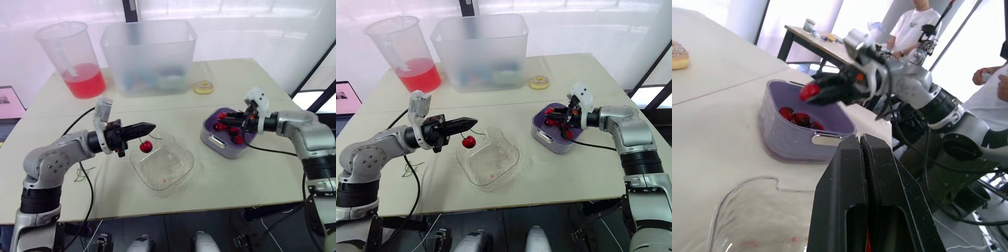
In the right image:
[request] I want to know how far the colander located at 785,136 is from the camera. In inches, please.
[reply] 11.1 in
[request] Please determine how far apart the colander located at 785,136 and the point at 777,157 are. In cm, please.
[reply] 5.3 cm
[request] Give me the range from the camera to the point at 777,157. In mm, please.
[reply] 317 mm
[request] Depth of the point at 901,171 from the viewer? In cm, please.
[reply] 6.6 cm
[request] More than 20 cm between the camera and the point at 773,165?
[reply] yes
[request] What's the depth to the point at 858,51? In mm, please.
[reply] 308 mm
